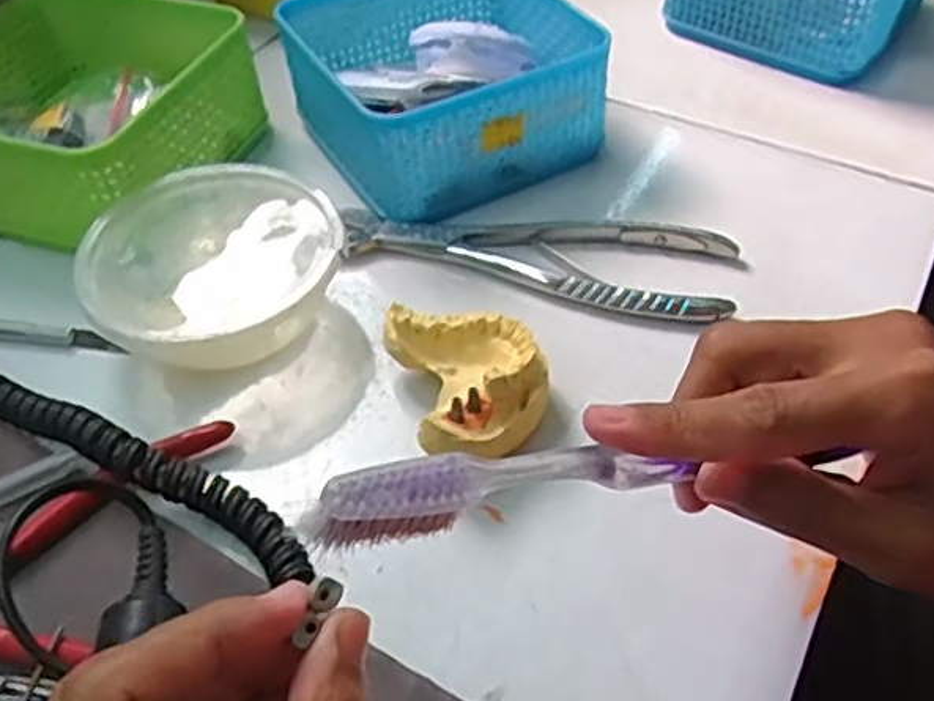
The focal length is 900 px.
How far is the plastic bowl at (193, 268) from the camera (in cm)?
38.1
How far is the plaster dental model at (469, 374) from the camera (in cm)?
34.6
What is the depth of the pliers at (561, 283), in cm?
41.7
